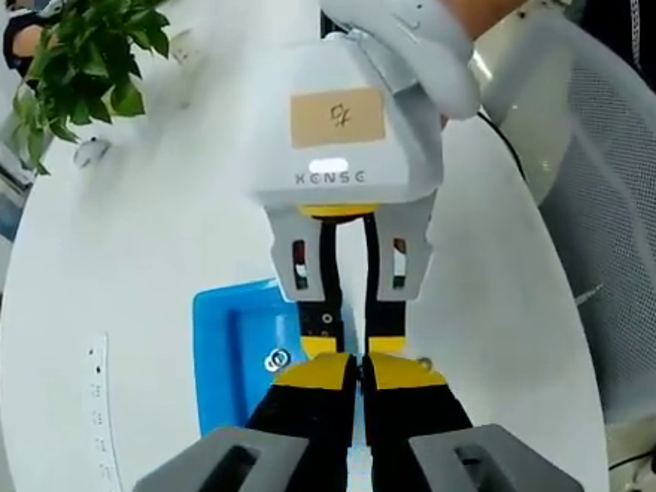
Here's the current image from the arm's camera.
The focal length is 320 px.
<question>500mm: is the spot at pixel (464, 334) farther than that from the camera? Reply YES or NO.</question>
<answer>NO</answer>
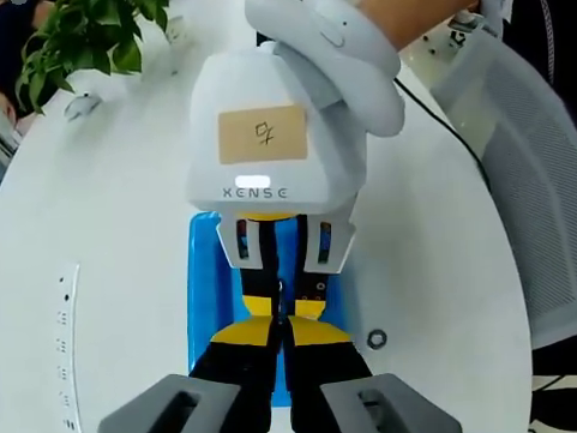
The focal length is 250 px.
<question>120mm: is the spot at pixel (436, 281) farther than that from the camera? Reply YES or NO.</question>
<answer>YES</answer>
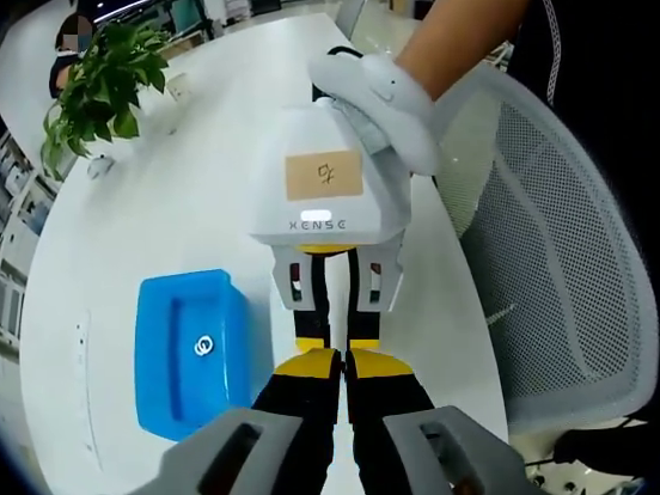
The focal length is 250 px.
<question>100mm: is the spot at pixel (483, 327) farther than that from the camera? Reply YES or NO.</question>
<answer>YES</answer>
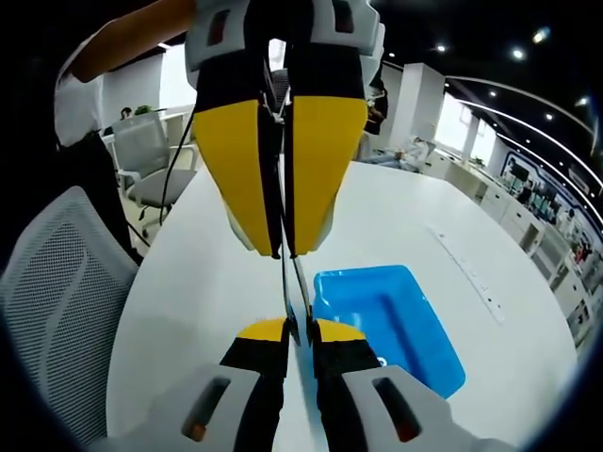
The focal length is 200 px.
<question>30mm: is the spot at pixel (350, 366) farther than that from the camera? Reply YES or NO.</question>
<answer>YES</answer>
